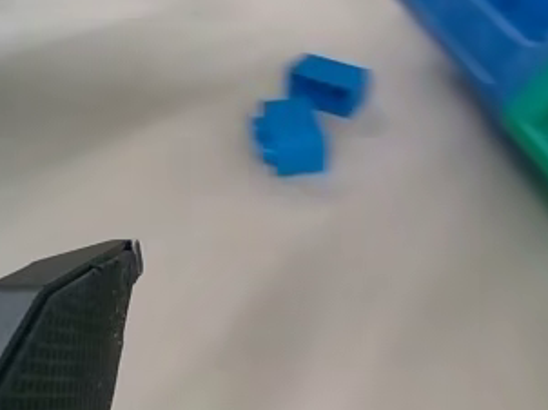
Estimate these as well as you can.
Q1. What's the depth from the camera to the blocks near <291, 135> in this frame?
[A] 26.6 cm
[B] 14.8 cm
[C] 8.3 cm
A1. A

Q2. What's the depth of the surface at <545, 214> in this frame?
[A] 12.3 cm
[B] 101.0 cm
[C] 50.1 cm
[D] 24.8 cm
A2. D

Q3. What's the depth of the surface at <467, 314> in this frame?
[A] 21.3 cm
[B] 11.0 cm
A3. A

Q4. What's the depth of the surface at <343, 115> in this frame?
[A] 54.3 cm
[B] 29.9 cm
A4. B

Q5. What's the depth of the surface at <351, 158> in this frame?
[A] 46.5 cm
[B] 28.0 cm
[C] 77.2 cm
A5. B

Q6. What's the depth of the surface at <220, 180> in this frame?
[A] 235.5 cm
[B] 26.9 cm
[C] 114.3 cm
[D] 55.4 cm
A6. B

